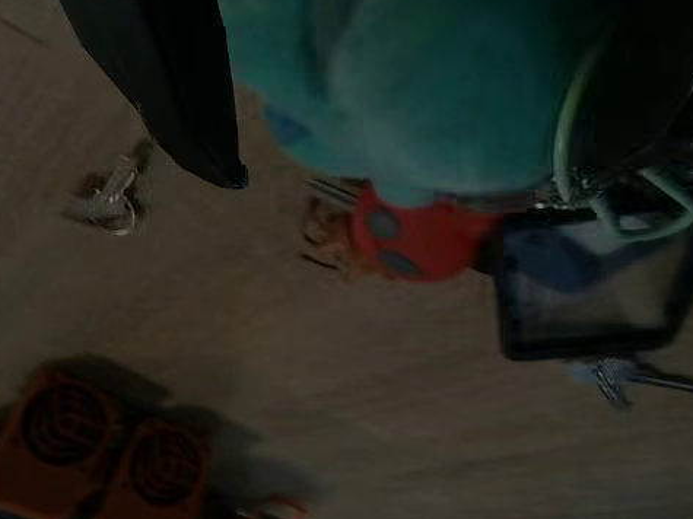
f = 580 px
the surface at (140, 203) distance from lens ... 25.5 cm
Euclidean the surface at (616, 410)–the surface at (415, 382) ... 11.2 cm
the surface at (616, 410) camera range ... 31.5 cm
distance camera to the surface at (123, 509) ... 40.3 cm
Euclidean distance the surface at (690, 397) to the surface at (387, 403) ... 17.2 cm
